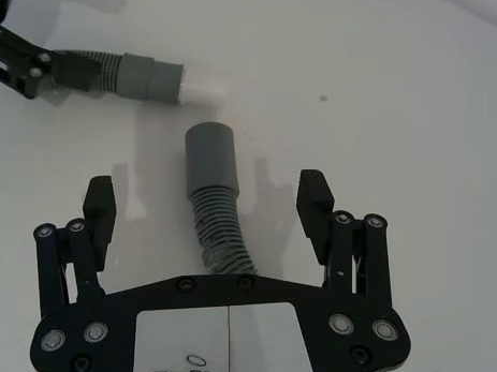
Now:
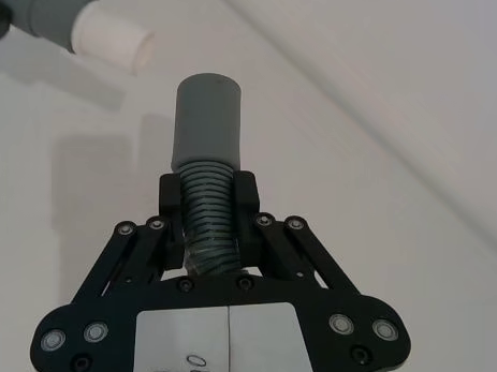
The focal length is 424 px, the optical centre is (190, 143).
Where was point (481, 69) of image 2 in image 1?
out of view
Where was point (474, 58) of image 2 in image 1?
out of view
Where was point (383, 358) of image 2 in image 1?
on the gripper
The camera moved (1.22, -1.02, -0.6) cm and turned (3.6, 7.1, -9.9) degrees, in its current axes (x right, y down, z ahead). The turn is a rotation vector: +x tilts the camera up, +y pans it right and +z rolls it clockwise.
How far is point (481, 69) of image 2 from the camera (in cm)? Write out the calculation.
Same point in image 1: out of view, so can't triangulate
Depth by eye ≈ 28.4 cm
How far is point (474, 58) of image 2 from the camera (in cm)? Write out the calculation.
Same point in image 1: out of view, so can't triangulate
Depth by eye ≈ 28.4 cm
